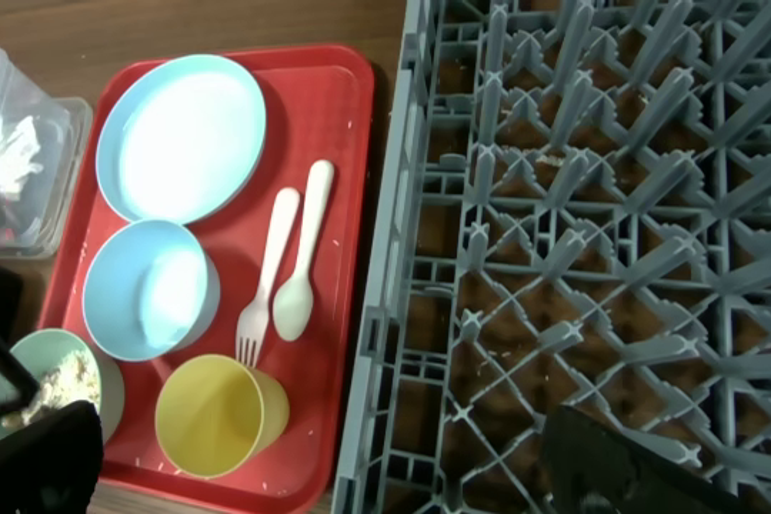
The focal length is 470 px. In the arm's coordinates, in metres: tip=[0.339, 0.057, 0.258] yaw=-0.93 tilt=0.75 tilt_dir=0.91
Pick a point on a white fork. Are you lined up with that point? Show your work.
White fork: pixel (266, 279)
Where the gripper would land if lowered straight down: (408, 404)
Error right in the image ≈ -0.114 m
Error up in the image ≈ 0.099 m
Image right, in the arm's axes = (cos(yaw), sin(yaw)) = (cos(-0.93), sin(-0.93)) = (0.598, -0.802)
Image up, in the arm's axes = (-sin(yaw), cos(yaw)) = (0.802, 0.598)
Move = error right * image right + error up * image up = -0.114 * (0.598, -0.802) + 0.099 * (0.802, 0.598) = (0.011, 0.151) m
Target = tip + move = (0.339, 0.057) + (0.011, 0.151) = (0.350, 0.208) m
Length of the move = sqrt(0.011^2 + 0.151^2) = 0.151 m
Lined up (within 0.02 m)? 0.151 >= 0.02, so no
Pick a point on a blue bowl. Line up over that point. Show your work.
Blue bowl: pixel (147, 291)
Where the gripper would land if lowered straight down: (408, 404)
Error right in the image ≈ -0.230 m
Error up in the image ≈ 0.094 m
Image right, in the arm's axes = (cos(yaw), sin(yaw)) = (cos(-0.93), sin(-0.93)) = (0.598, -0.802)
Image up, in the arm's axes = (-sin(yaw), cos(yaw)) = (0.802, 0.598)
Move = error right * image right + error up * image up = -0.230 * (0.598, -0.802) + 0.094 * (0.802, 0.598) = (-0.062, 0.241) m
Target = tip + move = (0.339, 0.057) + (-0.062, 0.241) = (0.277, 0.298) m
Length of the move = sqrt((-0.062)^2 + 0.241^2) = 0.249 m
Lined up to begin with (within 0.02 m)? 0.249 >= 0.02, so no
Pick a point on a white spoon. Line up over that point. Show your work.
White spoon: pixel (301, 257)
Where the gripper would land if lowered straight down: (408, 404)
Error right in the image ≈ -0.083 m
Error up in the image ≈ 0.117 m
Image right, in the arm's axes = (cos(yaw), sin(yaw)) = (cos(-0.93), sin(-0.93)) = (0.598, -0.802)
Image up, in the arm's axes = (-sin(yaw), cos(yaw)) = (0.802, 0.598)
Move = error right * image right + error up * image up = -0.083 * (0.598, -0.802) + 0.117 * (0.802, 0.598) = (0.044, 0.137) m
Target = tip + move = (0.339, 0.057) + (0.044, 0.137) = (0.383, 0.194) m
Length of the move = sqrt(0.044^2 + 0.137^2) = 0.144 m
Lined up to begin with (within 0.02 m)? 0.144 >= 0.02, so no
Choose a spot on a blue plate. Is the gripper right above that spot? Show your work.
Blue plate: pixel (184, 136)
Where the gripper would land if lowered straight down: (408, 404)
Error right in the image ≈ -0.210 m
Error up in the image ≈ 0.253 m
Image right, in the arm's axes = (cos(yaw), sin(yaw)) = (cos(-0.93), sin(-0.93)) = (0.598, -0.802)
Image up, in the arm's axes = (-sin(yaw), cos(yaw)) = (0.802, 0.598)
Move = error right * image right + error up * image up = -0.210 * (0.598, -0.802) + 0.253 * (0.802, 0.598) = (0.077, 0.320) m
Target = tip + move = (0.339, 0.057) + (0.077, 0.320) = (0.416, 0.377) m
Length of the move = sqrt(0.077^2 + 0.320^2) = 0.329 m
Lined up (within 0.02 m)? 0.329 >= 0.02, so no
